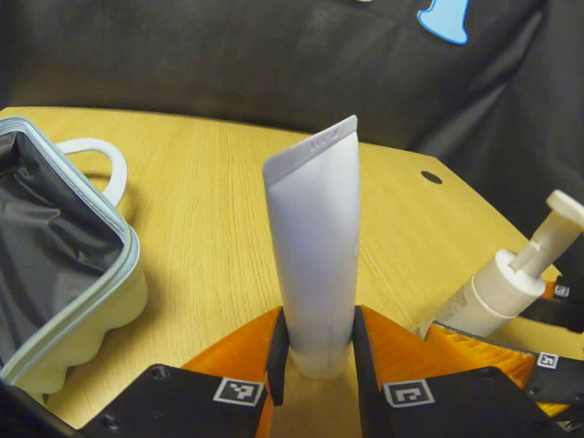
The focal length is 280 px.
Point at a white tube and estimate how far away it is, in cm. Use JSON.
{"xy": [313, 182], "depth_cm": 7.8}
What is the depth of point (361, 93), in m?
0.549
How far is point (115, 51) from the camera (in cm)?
31.1
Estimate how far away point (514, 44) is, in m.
0.559
